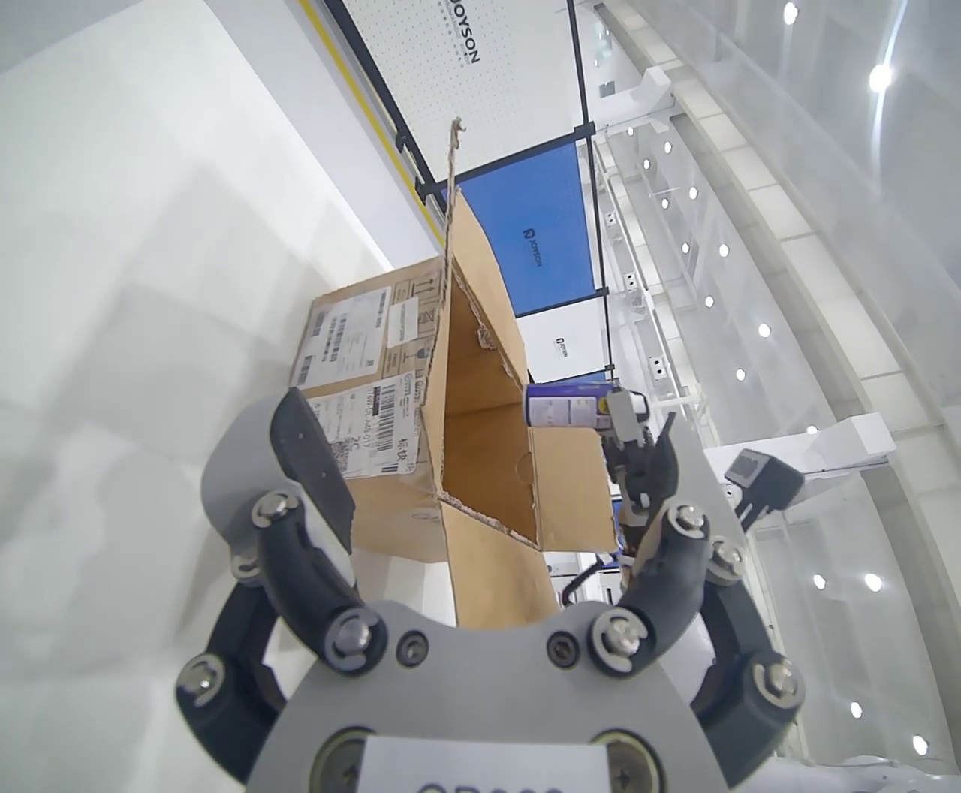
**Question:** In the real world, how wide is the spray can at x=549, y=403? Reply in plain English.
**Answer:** 42 millimeters

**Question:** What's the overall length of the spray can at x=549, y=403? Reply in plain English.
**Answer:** 76 millimeters.

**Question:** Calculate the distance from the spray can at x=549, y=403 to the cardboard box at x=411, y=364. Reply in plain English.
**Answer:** Close to 137 millimeters.

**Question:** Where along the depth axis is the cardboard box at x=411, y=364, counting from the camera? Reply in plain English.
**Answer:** 286 millimeters from the camera.

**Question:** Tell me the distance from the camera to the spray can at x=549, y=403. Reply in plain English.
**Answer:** 345 millimeters, roughly.

